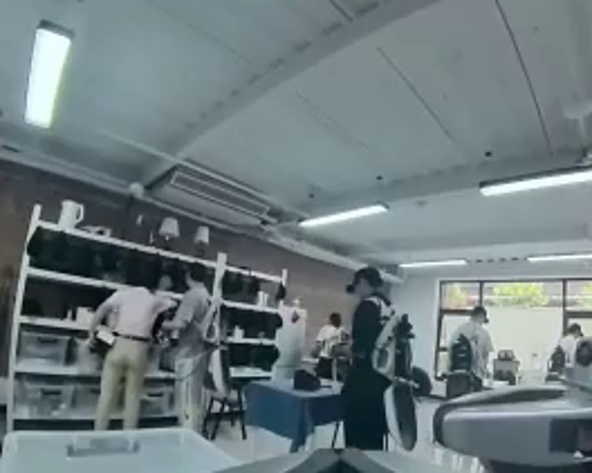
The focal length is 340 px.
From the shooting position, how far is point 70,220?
2.945 metres

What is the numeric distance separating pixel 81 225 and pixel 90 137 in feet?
3.111

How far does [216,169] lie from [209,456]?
356.2cm

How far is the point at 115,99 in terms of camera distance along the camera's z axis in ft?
8.860

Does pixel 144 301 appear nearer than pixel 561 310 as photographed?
Yes

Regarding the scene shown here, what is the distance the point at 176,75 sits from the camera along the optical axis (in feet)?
7.802

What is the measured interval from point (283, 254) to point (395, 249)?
169.1 centimetres

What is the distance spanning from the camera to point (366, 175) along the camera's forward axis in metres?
3.616

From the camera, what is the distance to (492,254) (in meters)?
4.546

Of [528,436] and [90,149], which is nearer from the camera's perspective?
[528,436]

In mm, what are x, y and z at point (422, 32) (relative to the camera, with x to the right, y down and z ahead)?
(690, -1182, 1729)

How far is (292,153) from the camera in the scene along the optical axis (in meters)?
3.376

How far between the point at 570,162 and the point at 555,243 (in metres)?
1.908

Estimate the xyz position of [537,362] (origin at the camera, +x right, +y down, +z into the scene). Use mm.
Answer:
(3532, 1783, 4017)

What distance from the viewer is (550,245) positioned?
385.5 cm

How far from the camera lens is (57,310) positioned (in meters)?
3.061

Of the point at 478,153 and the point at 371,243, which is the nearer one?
the point at 478,153
